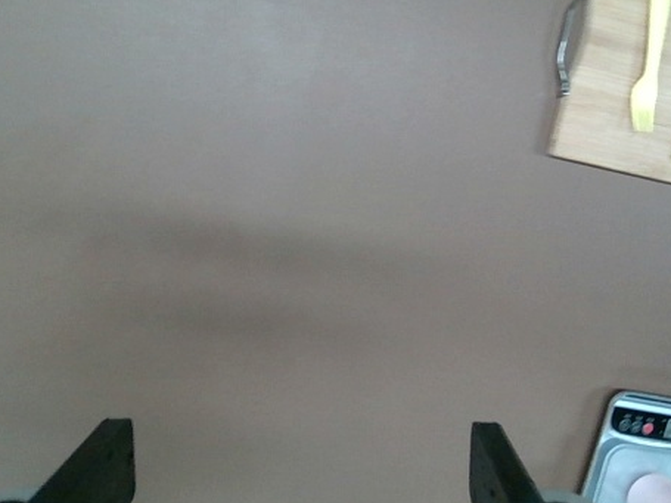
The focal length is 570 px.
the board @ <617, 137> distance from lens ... 58.1 cm.
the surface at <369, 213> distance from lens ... 57.3 cm.
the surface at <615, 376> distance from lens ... 64.9 cm.
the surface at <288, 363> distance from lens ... 59.9 cm.
